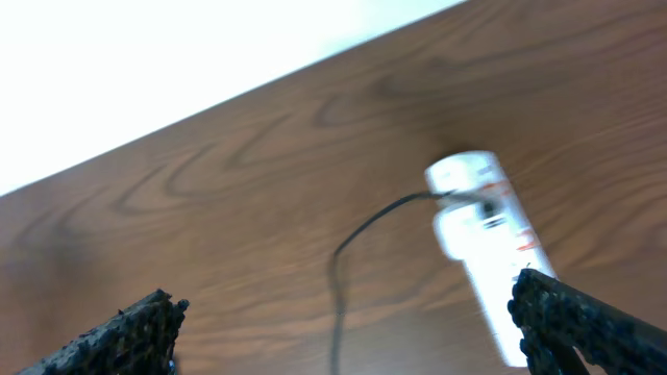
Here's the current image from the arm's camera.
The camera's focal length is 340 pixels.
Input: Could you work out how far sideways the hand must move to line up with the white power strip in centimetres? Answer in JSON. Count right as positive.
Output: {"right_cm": 14.3}
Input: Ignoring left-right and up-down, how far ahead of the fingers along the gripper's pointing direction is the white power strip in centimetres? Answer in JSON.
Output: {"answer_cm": 18.5}
